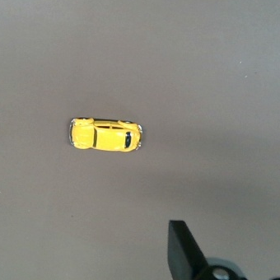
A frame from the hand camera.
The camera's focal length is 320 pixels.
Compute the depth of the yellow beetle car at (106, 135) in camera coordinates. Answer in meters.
0.474 meters
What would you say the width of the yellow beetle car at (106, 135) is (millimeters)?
47 millimeters
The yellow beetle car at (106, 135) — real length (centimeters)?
10.9 centimeters
